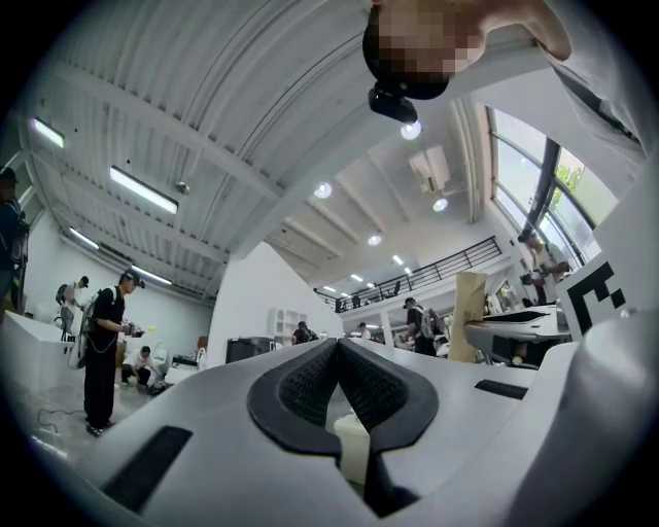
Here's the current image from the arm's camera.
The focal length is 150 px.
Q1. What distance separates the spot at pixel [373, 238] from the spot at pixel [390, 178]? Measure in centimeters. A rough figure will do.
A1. 243cm.

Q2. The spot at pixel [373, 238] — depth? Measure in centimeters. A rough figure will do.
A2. 630cm.

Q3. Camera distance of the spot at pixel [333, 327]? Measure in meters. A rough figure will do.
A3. 5.05m.

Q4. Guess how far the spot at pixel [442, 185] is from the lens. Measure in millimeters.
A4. 4296mm.

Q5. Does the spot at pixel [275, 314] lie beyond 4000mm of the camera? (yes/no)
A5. No.

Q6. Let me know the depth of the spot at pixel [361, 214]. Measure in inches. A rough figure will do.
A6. 257in.

